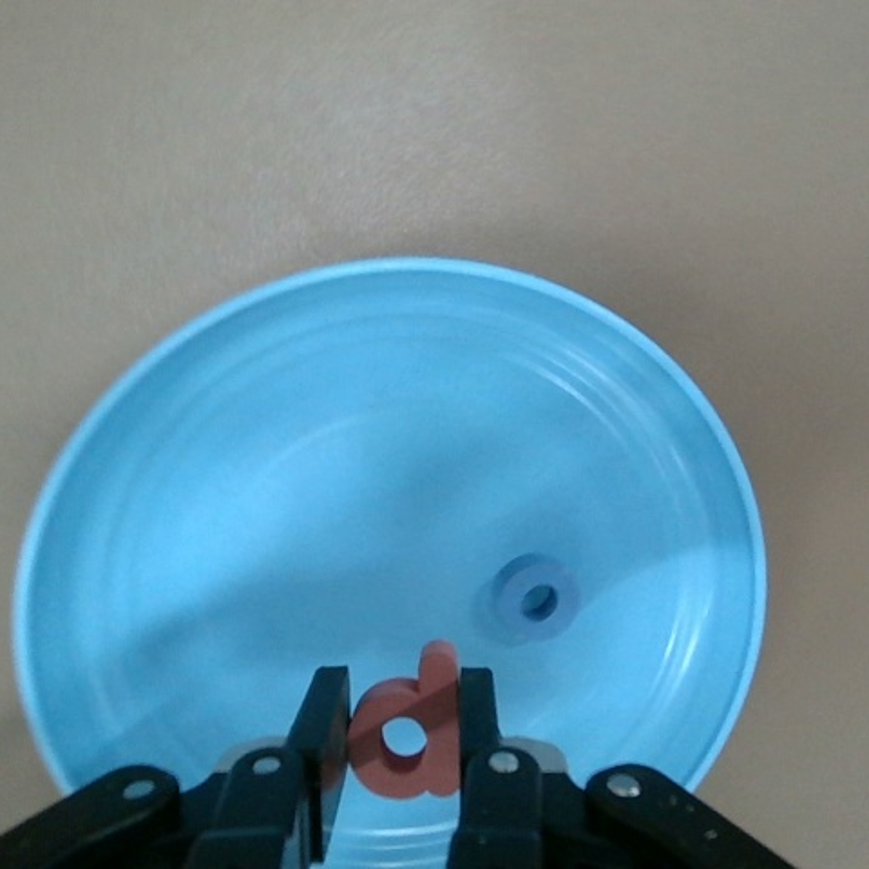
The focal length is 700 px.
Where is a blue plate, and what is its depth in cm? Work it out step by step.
Position in the image: (134, 469)
Opposite edges: (31, 524), (757, 522)
Size in pixels = √((757 − 31)² + (524 − 522)²) = 726 px
Real size ≈ 18.6 cm
Depth = focal length × real size ÷ size in pixels = 700 × 18.6 ÷ 726 = 17.9 cm
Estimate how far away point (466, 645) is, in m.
0.209
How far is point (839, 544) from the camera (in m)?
0.228
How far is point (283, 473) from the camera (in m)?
0.191
